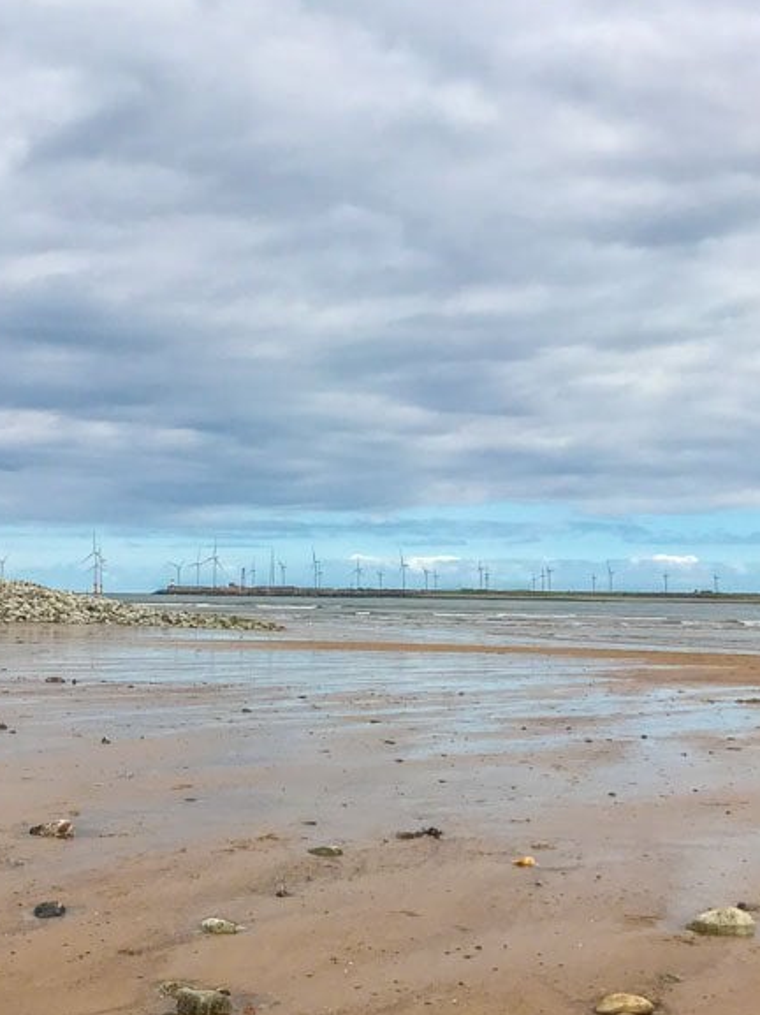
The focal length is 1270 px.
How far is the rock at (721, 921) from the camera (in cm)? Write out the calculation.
Opposite edges: (687, 923), (757, 923)
Actual size: about 40.9 cm
Size in pixels = 757 - 687 = 70 px
Depth = focal length * actual size / size in pixels = 1270 * 40.9 / 70 = 742.0 cm
